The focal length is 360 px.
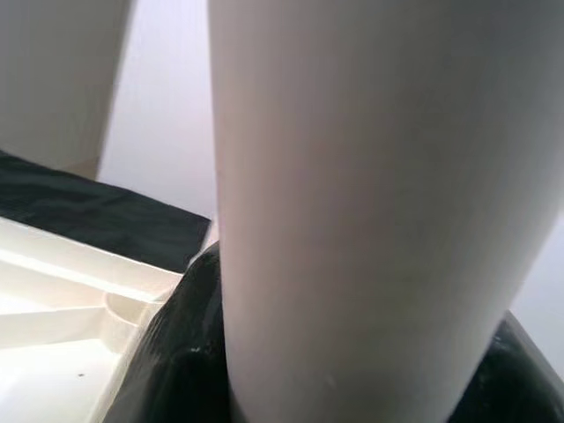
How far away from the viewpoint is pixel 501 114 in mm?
47

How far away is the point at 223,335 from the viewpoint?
62mm

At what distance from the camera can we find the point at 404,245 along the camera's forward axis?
0.171 ft

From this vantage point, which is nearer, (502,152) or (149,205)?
(502,152)

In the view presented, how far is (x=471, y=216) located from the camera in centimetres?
5.1

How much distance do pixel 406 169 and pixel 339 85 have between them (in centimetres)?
1.4

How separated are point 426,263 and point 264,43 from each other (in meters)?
0.039

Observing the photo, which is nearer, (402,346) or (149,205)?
(402,346)

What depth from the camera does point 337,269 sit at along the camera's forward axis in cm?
5.4

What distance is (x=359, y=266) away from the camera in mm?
53

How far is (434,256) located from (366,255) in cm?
1.0

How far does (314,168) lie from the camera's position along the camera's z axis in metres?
0.049

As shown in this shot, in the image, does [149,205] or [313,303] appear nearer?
[313,303]

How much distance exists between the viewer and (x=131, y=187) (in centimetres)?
50.4

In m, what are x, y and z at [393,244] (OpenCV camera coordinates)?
(0.016, 0.005, 0.052)

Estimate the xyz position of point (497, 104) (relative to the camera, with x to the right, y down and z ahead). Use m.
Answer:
(0.028, -0.014, 0.046)

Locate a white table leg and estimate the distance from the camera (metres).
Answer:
(370, 159), 0.048 metres

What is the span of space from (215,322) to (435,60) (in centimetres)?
5.3
